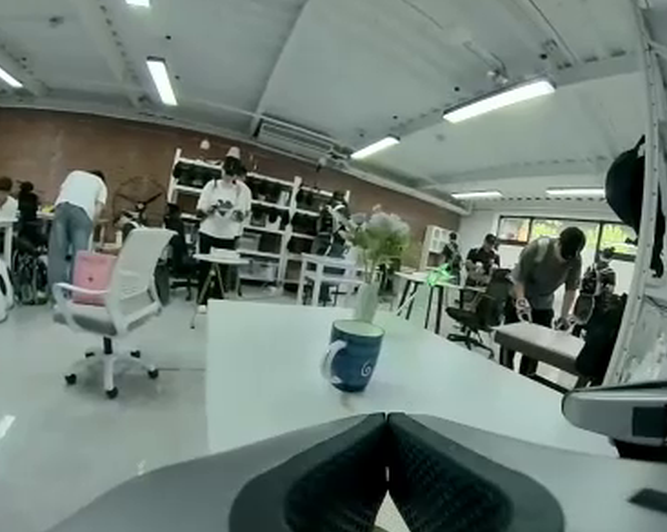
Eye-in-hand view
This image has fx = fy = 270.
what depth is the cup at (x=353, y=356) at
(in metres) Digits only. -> 0.46
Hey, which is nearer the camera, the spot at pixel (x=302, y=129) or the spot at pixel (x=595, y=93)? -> spot at pixel (x=595, y=93)
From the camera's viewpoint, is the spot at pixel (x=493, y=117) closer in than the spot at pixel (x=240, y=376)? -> no
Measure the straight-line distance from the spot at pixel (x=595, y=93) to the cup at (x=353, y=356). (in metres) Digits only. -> 4.05
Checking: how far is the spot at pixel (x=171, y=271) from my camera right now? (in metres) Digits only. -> 4.17
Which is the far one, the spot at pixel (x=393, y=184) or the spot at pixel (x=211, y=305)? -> spot at pixel (x=393, y=184)
